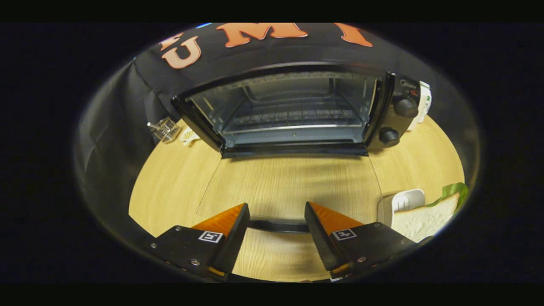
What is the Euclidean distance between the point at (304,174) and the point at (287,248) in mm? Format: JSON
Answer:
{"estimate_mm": 153}
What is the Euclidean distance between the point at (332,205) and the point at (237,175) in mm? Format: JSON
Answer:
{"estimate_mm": 197}
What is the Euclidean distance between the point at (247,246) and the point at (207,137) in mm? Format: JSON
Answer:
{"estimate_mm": 248}
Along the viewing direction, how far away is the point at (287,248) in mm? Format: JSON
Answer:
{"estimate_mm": 175}
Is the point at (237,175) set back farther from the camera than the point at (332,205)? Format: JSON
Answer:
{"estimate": true}
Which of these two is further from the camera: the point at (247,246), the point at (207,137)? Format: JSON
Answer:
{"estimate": "point at (207,137)"}
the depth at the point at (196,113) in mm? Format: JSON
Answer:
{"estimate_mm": 202}
